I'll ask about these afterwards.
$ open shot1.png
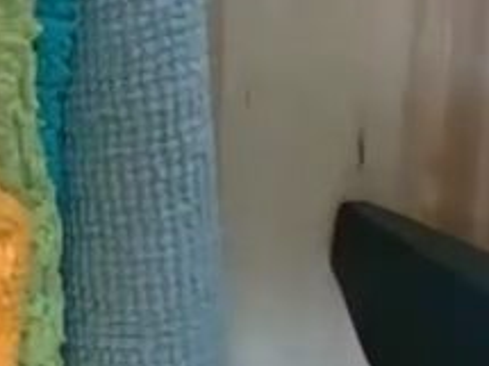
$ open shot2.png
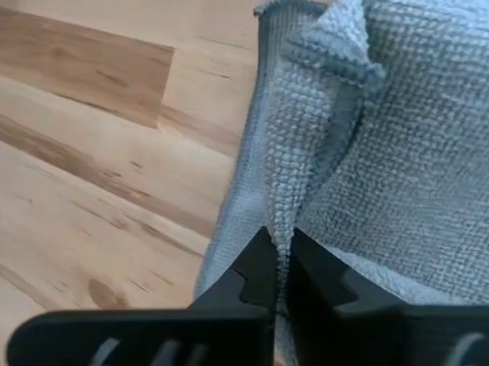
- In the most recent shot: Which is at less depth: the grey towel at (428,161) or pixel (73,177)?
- The grey towel at (428,161) is the nearer one.
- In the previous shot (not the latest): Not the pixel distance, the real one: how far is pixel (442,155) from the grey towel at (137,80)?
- About 1.6 inches apart.
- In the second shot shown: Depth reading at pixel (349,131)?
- The camera is 4.5 inches from pixel (349,131).
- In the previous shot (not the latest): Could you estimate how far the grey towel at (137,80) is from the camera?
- The depth is 3.8 inches.
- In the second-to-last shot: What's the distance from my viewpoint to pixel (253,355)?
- The camera is 4.4 inches from pixel (253,355).
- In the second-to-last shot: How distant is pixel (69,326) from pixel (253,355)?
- Straight line: 1.1 inches.
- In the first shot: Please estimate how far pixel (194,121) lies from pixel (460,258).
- Estimated: 1.4 inches.
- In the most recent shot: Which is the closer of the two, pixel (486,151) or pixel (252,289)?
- Pixel (252,289) is closest.
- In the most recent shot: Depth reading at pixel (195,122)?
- Depth: 6.6 inches.
